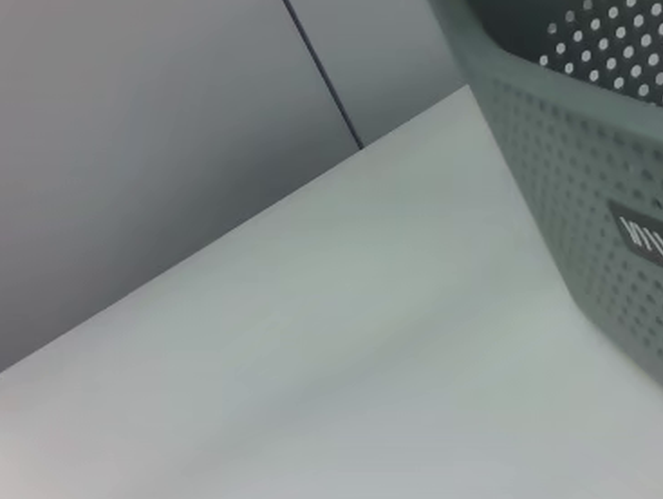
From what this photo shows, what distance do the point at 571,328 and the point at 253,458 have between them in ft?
0.55

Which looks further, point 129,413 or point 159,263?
point 159,263

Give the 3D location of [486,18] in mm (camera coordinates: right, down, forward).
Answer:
(68, -101, 484)

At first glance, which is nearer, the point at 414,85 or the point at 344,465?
the point at 344,465

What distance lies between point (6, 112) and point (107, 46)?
0.289 feet

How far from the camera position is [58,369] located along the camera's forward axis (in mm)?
744

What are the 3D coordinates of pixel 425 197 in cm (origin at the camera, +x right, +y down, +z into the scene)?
(6.0, -3.3, 69.4)

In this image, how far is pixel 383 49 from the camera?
2.762 feet

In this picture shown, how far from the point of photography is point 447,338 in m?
0.55

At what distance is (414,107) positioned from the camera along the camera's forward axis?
864 mm

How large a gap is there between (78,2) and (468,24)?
456mm

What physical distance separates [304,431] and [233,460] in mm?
40

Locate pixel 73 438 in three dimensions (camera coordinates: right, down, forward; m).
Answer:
(-0.153, 0.112, 0.652)

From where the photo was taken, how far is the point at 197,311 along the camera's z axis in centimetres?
71.5

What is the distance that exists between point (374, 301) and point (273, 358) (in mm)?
66

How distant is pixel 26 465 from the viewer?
65.2cm

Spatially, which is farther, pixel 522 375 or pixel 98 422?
pixel 98 422

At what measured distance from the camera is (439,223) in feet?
2.15

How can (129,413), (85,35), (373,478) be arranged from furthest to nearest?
(85,35) → (129,413) → (373,478)

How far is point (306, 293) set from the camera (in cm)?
66.3

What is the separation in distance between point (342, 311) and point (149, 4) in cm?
30.2

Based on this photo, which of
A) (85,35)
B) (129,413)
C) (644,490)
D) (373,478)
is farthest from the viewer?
(85,35)

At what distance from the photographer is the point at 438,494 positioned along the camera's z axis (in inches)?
18.01
